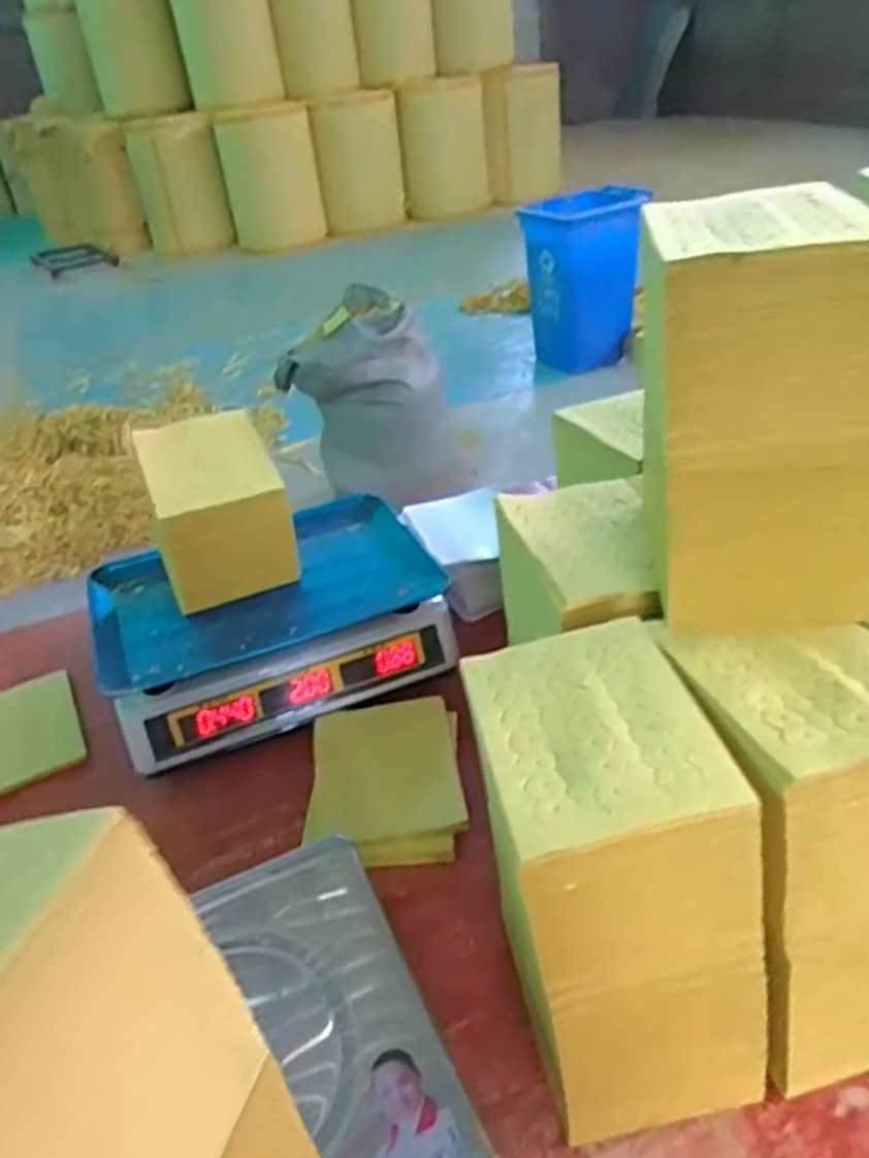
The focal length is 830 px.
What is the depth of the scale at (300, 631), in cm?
84.2
